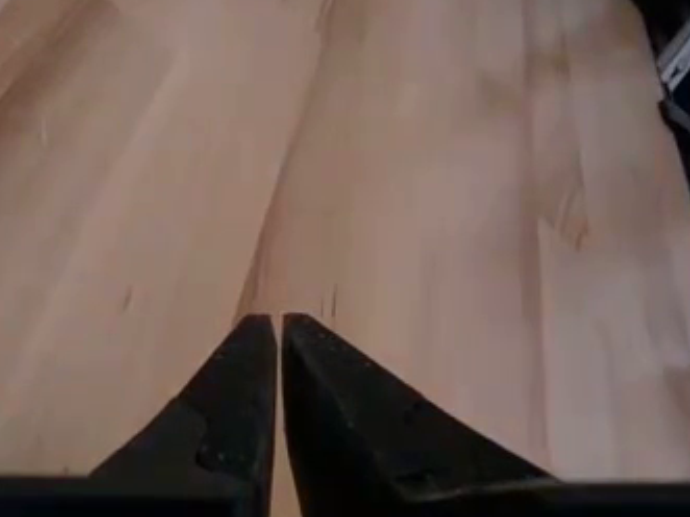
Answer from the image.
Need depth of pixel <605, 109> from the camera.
499 mm

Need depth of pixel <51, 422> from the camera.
135 mm

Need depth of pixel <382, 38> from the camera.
310 mm

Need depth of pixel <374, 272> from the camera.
237 mm

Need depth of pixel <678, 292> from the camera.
447 mm

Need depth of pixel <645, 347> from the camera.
376 mm

